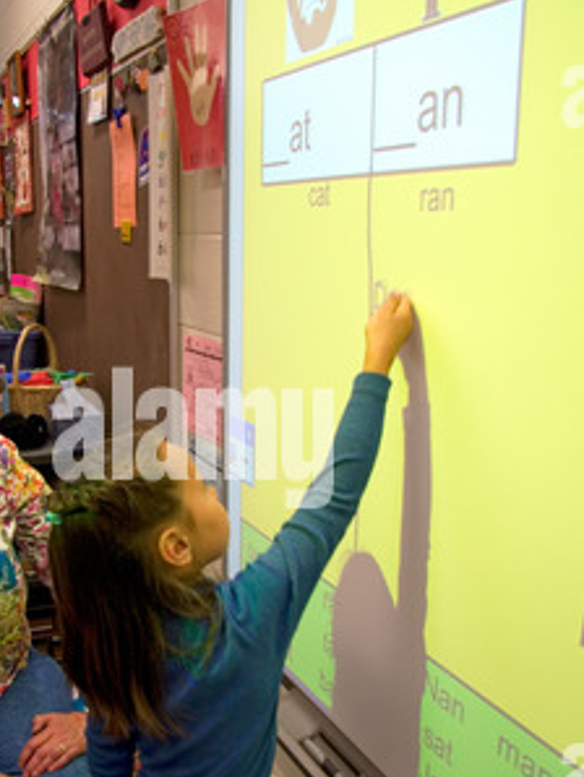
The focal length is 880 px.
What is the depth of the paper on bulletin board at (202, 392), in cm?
168.4
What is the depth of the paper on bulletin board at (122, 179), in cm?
209.6
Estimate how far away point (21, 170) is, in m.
3.486
